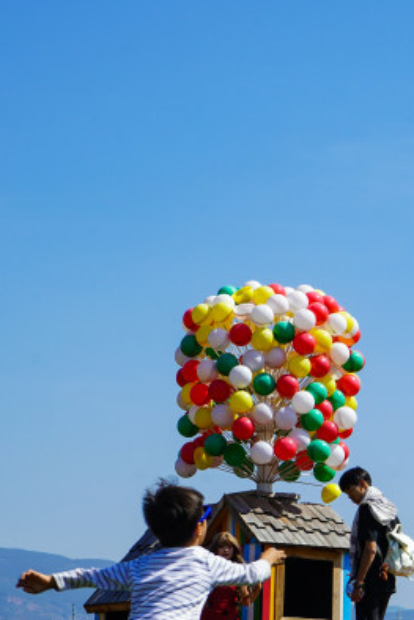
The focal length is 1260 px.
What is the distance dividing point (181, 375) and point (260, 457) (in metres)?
1.57

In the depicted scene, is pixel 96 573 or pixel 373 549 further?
pixel 373 549

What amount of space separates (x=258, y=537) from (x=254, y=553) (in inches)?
8.2

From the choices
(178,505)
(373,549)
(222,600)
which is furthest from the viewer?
(222,600)

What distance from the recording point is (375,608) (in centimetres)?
1267

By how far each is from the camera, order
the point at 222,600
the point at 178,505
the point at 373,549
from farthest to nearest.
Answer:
the point at 222,600 > the point at 373,549 > the point at 178,505

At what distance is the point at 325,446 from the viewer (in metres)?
16.2

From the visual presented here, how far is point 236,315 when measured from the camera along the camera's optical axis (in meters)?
16.3

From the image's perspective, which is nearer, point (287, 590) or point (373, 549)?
point (373, 549)

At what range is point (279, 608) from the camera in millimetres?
15693

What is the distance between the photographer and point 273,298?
16.2 m

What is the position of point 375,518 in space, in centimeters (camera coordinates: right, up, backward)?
(170, -211, -1260)

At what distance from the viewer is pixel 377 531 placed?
12.6m

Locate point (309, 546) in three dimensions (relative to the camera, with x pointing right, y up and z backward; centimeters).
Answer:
(130, -302, -1595)

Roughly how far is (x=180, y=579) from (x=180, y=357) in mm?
10282

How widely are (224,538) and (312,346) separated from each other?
10.9ft

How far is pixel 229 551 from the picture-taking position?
13.8 meters

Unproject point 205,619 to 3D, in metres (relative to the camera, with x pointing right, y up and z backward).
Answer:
(-0.02, -3.72, -15.11)

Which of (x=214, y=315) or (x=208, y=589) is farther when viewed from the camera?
(x=214, y=315)

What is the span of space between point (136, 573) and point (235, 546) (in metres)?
7.53

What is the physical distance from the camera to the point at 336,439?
16.6 m

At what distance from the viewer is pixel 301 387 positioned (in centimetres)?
1618

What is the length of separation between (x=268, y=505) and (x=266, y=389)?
161 cm
